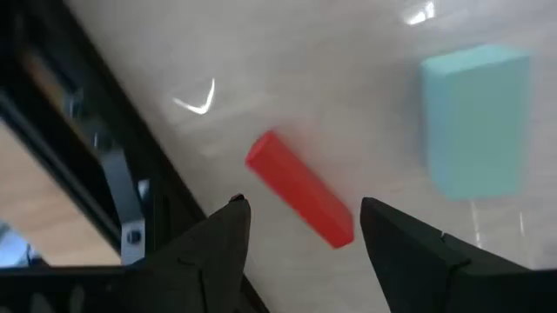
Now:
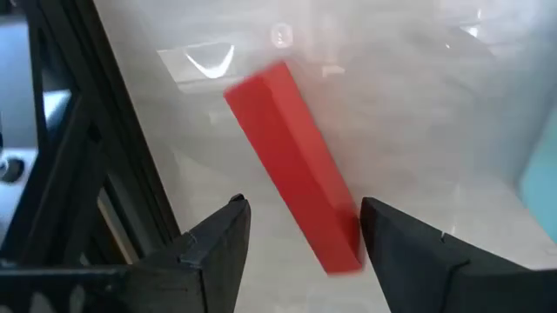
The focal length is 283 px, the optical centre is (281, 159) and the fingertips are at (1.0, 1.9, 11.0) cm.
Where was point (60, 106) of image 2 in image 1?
[145, 189]
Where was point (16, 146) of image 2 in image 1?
[129, 220]
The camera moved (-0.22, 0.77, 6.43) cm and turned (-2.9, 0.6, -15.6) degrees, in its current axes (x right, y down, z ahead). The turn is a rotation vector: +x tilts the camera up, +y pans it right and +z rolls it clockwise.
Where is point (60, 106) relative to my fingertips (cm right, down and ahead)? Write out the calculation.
Same point in image 1: (145, 189)
Lens distortion: small
Without the rotation = (145, 189) rotated by (2.9, -0.6, 15.6) degrees = (140, 137)
Shift in x = 140 - 60 = 80 px
Pixels from centre = 140 - 281 = -141 px
Depth = (focal length · move right - pixels from centre · move ahead) / shift = (283 · (-0.22) - (-141) · 6.43) / 80 = (-62.26 - (-906.63)) / 80 = 844.37 / 80 = 10.6 cm
Right of the camera = (x - centre x) · depth / focal length = (60 - 281) · 10.6 / 283 = -8.3 cm
Down from the camera = (y - centre y) · depth / focal length = (106 - 159) · 10.6 / 283 = -2.0 cm
From the fingertips = (right, down, depth) - fingertips = (-8.3, -2.0, 10.6) - (1.0, 1.9, 11.0) = (-9.3, -3.9, -0.4) cm
Is that point where the fingertips would close? no
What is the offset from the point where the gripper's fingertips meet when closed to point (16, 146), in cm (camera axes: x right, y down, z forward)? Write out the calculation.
Same point in image 1: (129, 220)
Lens distortion: small
Without the rotation = (129, 220) rotated by (2.9, -0.6, 15.6) degrees = (117, 162)
Shift in x = 117 - 16 = 101 px
Pixels from centre = 117 - 281 = -164 px
Depth = (focal length · move right - pixels from centre · move ahead) / shift = (283 · (-0.22) - (-164) · 6.43) / 101 = (-62.26 - (-1054.52)) / 101 = 992.26 / 101 = 9.8 cm
Right of the camera ≈ -9.3 cm
Down from the camera ≈ -0.4 cm
From the fingertips = (right, down, depth) - fingertips = (-9.3, -0.4, 9.8) - (1.0, 1.9, 11.0) = (-10.3, -2.3, -1.2) cm
Is that point where the fingertips would close? no
